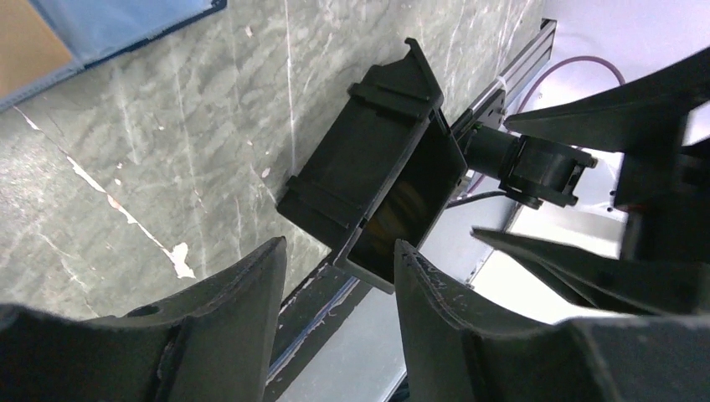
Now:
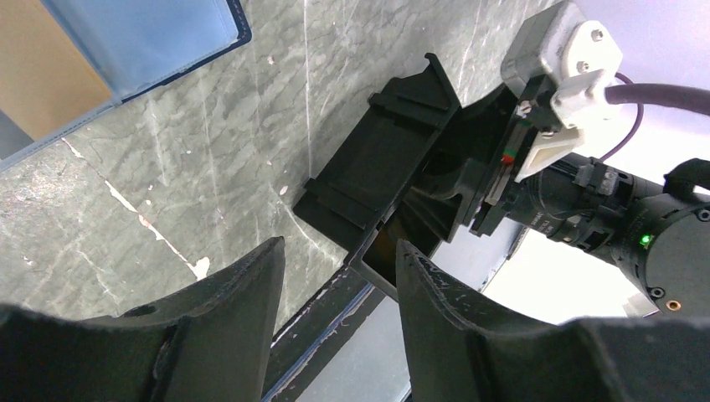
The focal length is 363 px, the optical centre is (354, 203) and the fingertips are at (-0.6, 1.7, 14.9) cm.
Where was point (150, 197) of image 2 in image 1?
[119, 176]
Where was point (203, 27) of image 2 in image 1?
out of view
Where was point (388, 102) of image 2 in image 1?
[368, 93]
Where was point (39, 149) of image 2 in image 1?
out of view
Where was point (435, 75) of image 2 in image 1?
[416, 62]
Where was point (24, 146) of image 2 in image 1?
out of view
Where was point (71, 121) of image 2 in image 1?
[25, 85]
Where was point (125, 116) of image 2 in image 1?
[88, 85]
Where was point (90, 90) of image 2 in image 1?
[47, 51]
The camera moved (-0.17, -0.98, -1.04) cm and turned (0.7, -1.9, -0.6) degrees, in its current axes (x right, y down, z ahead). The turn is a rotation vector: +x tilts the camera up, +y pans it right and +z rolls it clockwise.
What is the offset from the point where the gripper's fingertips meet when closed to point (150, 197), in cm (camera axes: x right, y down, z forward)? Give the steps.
Same point in image 1: (119, 176)
Lens distortion: small
Corrected for the turn = (119, 176) rotated by (-0.7, 1.9, 0.6) degrees = (136, 179)
Shift in y = 179 - 197 = -18 px
Pixels from centre = 179 - 203 = -24 px
Depth = (focal length · move down - pixels from centre · move ahead) / shift = (363 · (-0.98) - (-24) · (-1.04)) / (-18) = (-355.74 - 24.96) / (-18) = -380.7 / (-18) = 21.1 cm
Right of the camera = (x - centre x) · depth / focal length = (150 - 354) · 21.1 / 363 = -11.9 cm
Down from the camera = (y - centre y) · depth / focal length = (197 - 203) · 21.1 / 363 = -0.3 cm
Offset = (right, down, depth) - fingertips = (-11.9, -0.3, 21.1) - (-0.6, 1.7, 14.9) = (-11.3, -2.0, 6.2) cm
Is that point where the fingertips would close? no
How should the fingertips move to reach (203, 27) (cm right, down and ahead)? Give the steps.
Same point in image 1: out of view, so can't triangulate
Estimated depth ≈ 17.6 cm
Right of the camera = (x - centre x) · depth / focal length = (203 - 354) · 17.6 / 363 = -7.3 cm
Down from the camera = (y - centre y) · depth / focal length = (27 - 203) · 17.6 / 363 = -8.5 cm
Offset = (right, down, depth) - fingertips = (-7.3, -8.5, 17.6) - (-0.6, 1.7, 14.9) = (-6.7, -10.2, 2.7) cm
Is that point where the fingertips would close? no
